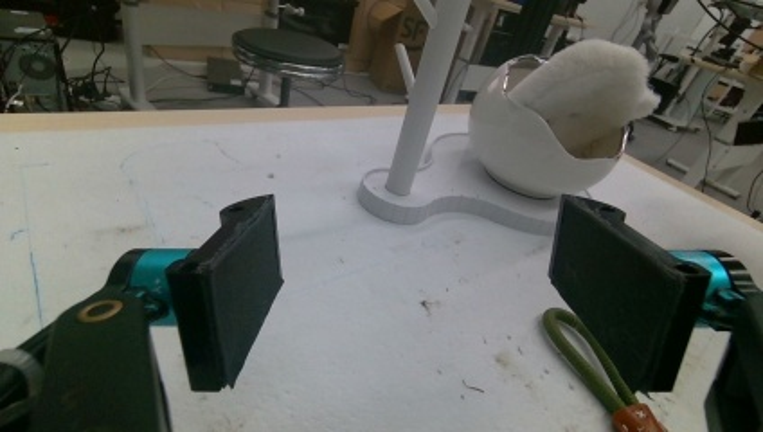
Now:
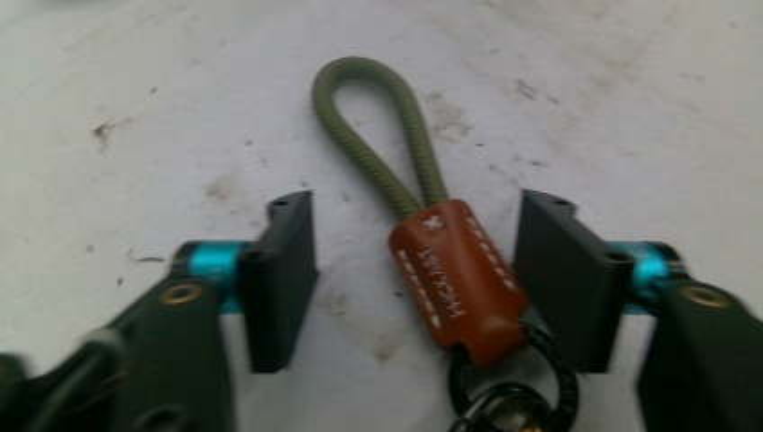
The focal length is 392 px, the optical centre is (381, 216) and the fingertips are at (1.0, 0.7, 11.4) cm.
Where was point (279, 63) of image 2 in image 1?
[511, 297]
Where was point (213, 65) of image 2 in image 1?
[476, 286]
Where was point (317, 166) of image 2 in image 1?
[551, 363]
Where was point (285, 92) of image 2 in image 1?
[520, 315]
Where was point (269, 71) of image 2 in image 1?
[507, 299]
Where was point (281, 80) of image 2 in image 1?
[516, 307]
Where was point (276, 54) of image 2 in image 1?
[508, 291]
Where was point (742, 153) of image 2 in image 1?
out of view
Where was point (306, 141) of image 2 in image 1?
[541, 347]
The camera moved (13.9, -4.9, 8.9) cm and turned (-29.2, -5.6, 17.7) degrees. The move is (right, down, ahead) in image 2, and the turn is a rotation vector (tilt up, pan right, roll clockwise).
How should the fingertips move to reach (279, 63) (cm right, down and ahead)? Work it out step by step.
Match in image 1: (511, 297)
Lens distortion: small
With the camera's turn undone = (511, 297) rotated by (29.2, 5.6, -17.7) degrees = (551, 39)
Disparity in x = 551 - 279 = 272 px
Pixels from centre = 551 - 381 = 170 px
Depth = (focal length * move right - pixels from centre * move ahead) / disparity = (392 * 13.9 - 170 * 8.9) / 272 = (5448.8 - 1513) / 272 = 3935.8 / 272 = 14.5 cm
Right of the camera = (x - centre x) * depth / focal length = (279 - 381) * 14.5 / 392 = -3.8 cm
Down from the camera = (y - centre y) * depth / focal length = (63 - 216) * 14.5 / 392 = -5.7 cm
From the fingertips = (right, down, depth) - fingertips = (-3.8, -5.7, 14.5) - (1.0, 0.7, 11.4) = (-4.8, -6.4, 3.1) cm
Between the fingers? no
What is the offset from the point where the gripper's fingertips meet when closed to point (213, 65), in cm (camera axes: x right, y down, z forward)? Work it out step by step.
Match in image 1: (476, 286)
Lens distortion: small
With the camera's turn undone = (476, 286) rotated by (29.2, 5.6, -17.7) degrees = (511, 39)
Disparity in x = 511 - 213 = 298 px
Pixels from centre = 511 - 381 = 130 px
Depth = (focal length * move right - pixels from centre * move ahead) / disparity = (392 * 13.9 - 130 * 8.9) / 298 = (5448.8 - 1157) / 298 = 4291.8 / 298 = 14.4 cm
Right of the camera = (x - centre x) * depth / focal length = (213 - 381) * 14.4 / 392 = -6.2 cm
Down from the camera = (y - centre y) * depth / focal length = (65 - 216) * 14.4 / 392 = -5.5 cm
From the fingertips = (right, down, depth) - fingertips = (-6.2, -5.5, 14.4) - (1.0, 0.7, 11.4) = (-7.2, -6.2, 3.0) cm
Between the fingers? no
